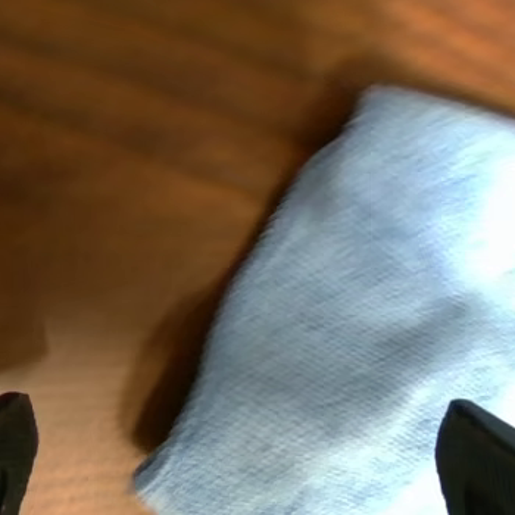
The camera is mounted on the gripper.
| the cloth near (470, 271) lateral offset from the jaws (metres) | right by 0.079 |
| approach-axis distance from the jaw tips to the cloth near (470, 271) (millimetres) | 68 |
